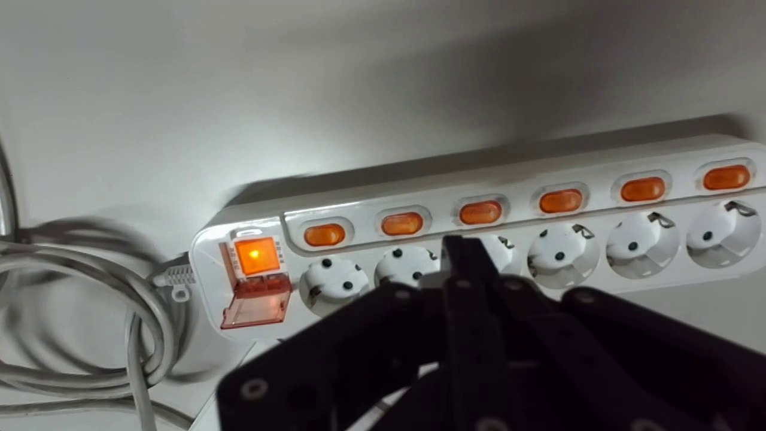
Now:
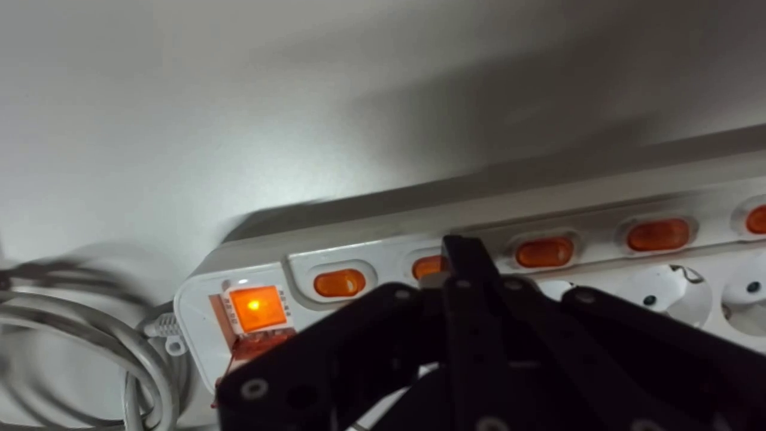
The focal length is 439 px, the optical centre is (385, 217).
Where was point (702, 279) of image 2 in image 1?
[593, 235]
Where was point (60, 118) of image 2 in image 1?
[93, 98]
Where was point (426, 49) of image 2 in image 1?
[396, 58]
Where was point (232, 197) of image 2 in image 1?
[235, 169]
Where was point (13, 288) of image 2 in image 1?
[35, 244]
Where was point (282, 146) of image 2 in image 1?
[279, 128]
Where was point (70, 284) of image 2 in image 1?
[86, 242]
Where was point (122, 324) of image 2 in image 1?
[135, 275]
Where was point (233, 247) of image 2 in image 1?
[236, 208]
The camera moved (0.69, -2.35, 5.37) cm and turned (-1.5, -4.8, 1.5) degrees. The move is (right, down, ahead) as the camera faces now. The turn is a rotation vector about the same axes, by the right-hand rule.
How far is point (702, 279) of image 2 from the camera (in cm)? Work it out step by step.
Match in image 1: (593, 235)
Lens distortion: small
With the camera's turn undone = (593, 235) rotated by (1.5, 4.8, -1.5) degrees = (640, 218)
Disparity in x = 640 - 702 = -62 px
Pixels from centre = 640 - 385 = 255 px
Depth = (focal length * move right - pixels from centre * move ahead) / disparity = (439 * 0.69 - 255 * 5.37) / (-62) = (302.91 - 1369.35) / (-62) = -1066.44 / (-62) = 17.2 cm
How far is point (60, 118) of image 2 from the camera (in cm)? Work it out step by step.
Match in image 1: (93, 98)
Lens distortion: small
With the camera's turn undone = (93, 98) rotated by (1.5, 4.8, -1.5) degrees = (139, 99)
Disparity in x = 139 - 60 = 79 px
Pixels from centre = 139 - 385 = -246 px
Depth = (focal length * move right - pixels from centre * move ahead) / disparity = (439 * 0.69 - (-246) * 5.37) / 79 = (302.91 - (-1321.02)) / 79 = 1623.93 / 79 = 20.6 cm
